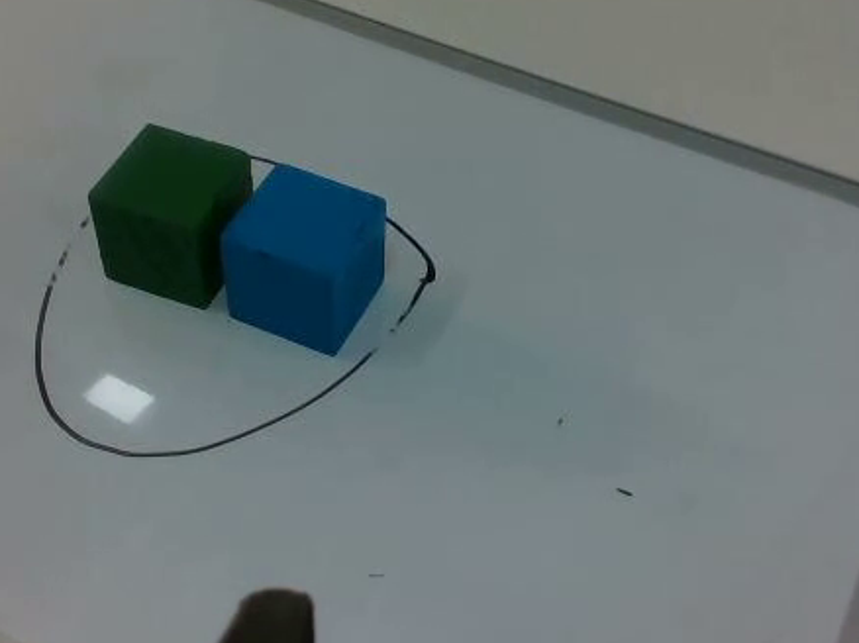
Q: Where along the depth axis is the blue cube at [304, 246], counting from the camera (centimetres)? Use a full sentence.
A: Looking through the camera, the blue cube at [304, 246] is about 45.8 cm away.
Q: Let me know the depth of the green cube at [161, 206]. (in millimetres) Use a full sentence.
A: In this image, the depth of the green cube at [161, 206] is roughly 473 mm.
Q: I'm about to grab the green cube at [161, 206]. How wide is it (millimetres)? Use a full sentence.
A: Edge to edge, the green cube at [161, 206] spans 53 mm.
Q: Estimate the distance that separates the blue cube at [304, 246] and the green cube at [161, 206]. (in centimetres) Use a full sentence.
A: Measured in 3D, the distance from the blue cube at [304, 246] to the green cube at [161, 206] is 6.1 cm.
